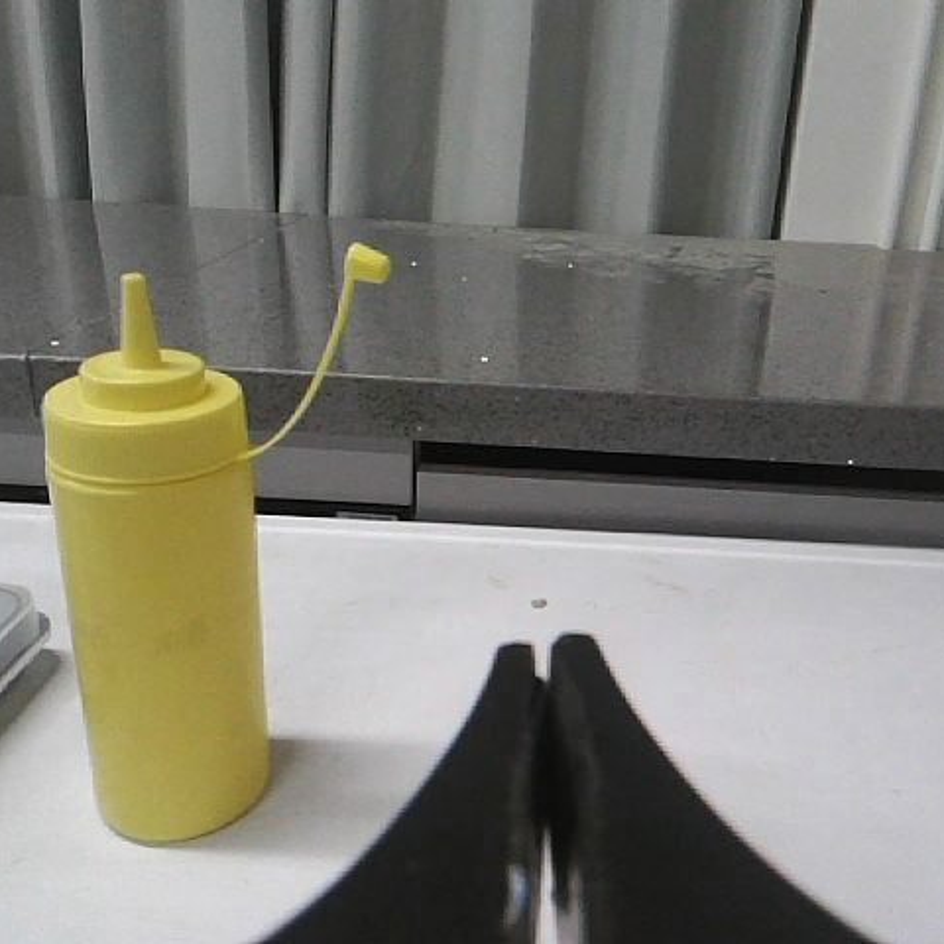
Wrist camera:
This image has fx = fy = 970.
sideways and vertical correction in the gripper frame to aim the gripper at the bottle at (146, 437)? left 12.4 centimeters; down 2.9 centimeters
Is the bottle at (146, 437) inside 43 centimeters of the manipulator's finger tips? yes
